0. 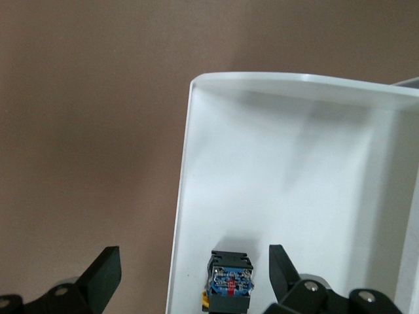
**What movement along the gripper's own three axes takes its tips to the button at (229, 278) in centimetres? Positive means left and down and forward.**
-2.6, 4.4, 3.8

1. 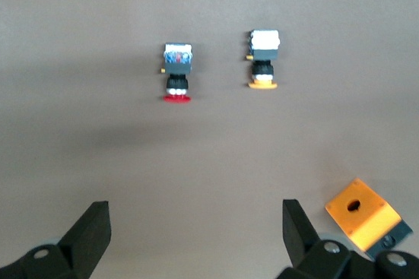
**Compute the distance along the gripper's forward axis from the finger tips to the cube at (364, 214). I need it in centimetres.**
22.9

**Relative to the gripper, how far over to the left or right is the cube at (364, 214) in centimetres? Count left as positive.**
-22.2

